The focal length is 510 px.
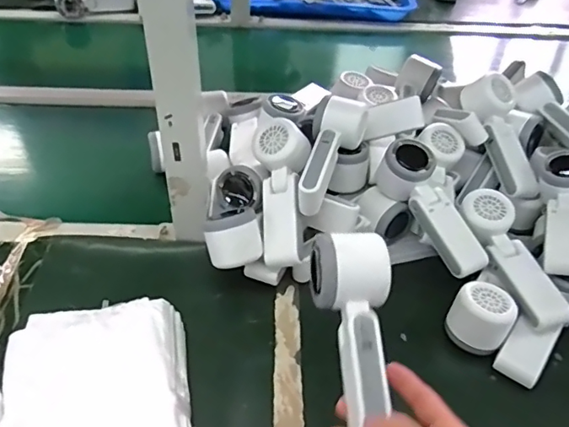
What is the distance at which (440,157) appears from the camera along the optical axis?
0.64 metres

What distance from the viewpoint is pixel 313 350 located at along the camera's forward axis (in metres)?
0.53

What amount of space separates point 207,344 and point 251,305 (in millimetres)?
64

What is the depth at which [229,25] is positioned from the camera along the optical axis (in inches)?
44.73

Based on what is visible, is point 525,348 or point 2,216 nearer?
point 525,348

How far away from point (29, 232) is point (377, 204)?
1.421 feet

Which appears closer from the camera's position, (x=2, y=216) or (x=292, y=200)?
(x=292, y=200)

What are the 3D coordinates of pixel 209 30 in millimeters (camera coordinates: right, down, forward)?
(-167, -407, 1136)

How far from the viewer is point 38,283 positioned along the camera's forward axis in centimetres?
56.5

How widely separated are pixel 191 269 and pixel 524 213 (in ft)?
1.35

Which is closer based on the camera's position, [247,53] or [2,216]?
[2,216]

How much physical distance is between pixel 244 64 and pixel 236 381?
89.8 centimetres

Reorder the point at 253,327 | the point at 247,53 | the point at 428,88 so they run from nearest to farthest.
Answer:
the point at 253,327 < the point at 428,88 < the point at 247,53

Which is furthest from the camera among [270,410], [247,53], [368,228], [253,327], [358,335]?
[247,53]

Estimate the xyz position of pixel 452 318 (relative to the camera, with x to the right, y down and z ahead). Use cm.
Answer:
(17.4, 10.9, 53.8)

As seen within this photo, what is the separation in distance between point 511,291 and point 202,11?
91.0 centimetres

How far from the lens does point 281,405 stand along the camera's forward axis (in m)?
0.48

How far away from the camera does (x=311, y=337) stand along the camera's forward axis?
21.26 inches

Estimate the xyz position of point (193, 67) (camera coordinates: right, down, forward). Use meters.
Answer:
(-0.086, -0.138, 0.484)

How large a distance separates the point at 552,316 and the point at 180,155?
0.41 m

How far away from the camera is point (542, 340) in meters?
0.52

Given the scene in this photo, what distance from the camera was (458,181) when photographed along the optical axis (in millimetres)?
681

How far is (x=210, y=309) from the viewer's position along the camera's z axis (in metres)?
0.56
